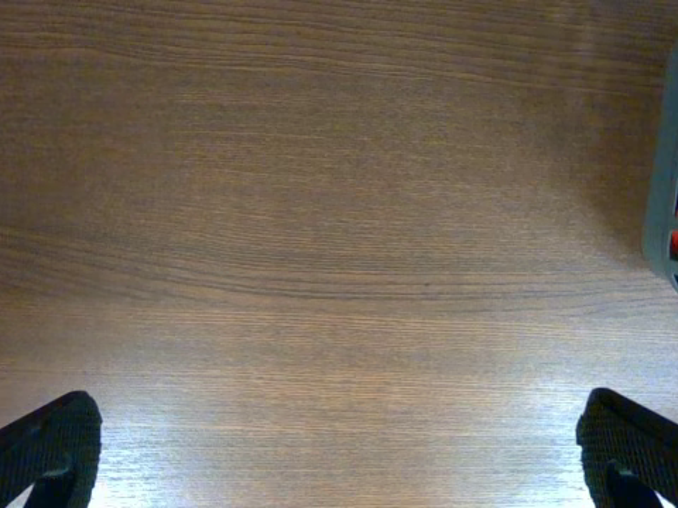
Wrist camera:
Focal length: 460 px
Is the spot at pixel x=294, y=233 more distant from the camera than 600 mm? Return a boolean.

False

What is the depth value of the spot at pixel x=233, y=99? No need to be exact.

328 mm from the camera.

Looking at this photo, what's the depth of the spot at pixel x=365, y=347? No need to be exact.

Its depth is about 353 mm.

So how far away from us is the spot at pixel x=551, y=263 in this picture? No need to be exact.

Around 344 mm.

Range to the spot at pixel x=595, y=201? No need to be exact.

About 338 mm.

